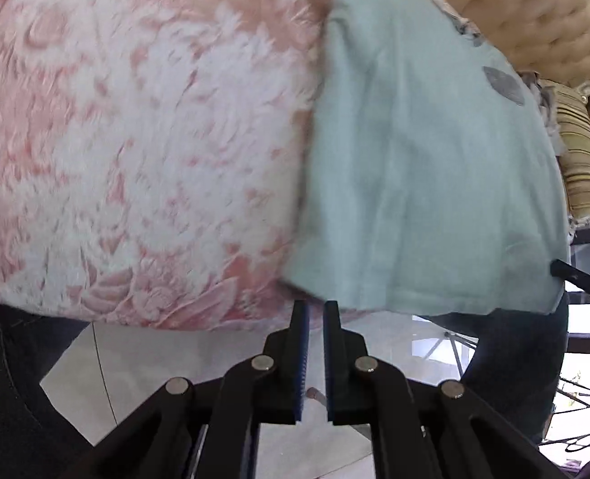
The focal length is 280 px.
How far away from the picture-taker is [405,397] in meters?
0.055

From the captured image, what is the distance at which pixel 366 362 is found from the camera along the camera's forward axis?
7.3 centimetres

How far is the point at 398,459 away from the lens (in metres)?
0.039

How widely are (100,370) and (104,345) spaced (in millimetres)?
68

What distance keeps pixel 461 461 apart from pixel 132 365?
0.688 meters

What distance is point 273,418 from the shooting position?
64 millimetres

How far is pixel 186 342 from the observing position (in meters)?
0.598

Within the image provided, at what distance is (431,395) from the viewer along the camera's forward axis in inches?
2.32

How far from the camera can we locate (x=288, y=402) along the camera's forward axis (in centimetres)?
6.5

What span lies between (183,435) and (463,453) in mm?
65

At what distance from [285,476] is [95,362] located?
0.683m

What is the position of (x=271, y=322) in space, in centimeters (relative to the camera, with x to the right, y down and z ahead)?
(-1.5, 5.0, 16.3)

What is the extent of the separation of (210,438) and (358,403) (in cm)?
3.8

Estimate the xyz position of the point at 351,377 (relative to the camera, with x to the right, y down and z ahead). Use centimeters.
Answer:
(1.6, 4.0, 7.1)

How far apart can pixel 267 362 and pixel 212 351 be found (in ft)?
2.074

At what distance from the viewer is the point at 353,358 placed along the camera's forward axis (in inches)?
3.15

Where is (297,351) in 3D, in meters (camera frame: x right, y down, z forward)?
(0.000, 0.035, 0.083)

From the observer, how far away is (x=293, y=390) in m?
0.069

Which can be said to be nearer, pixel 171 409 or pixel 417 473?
pixel 417 473
